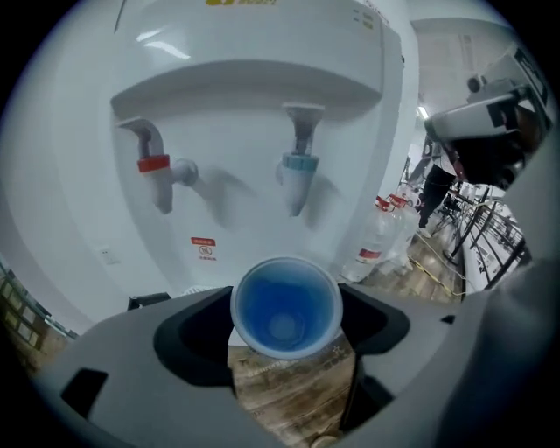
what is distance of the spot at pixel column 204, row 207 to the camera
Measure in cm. About 13.8cm.
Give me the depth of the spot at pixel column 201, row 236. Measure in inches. It's 6.2in away.
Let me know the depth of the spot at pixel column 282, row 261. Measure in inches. Roughly 4.1in.
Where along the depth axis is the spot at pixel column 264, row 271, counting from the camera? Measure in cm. Looks like 10.1cm.
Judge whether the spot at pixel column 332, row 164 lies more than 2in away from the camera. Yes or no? yes
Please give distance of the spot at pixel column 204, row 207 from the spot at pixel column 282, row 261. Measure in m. They're about 0.107m apart.
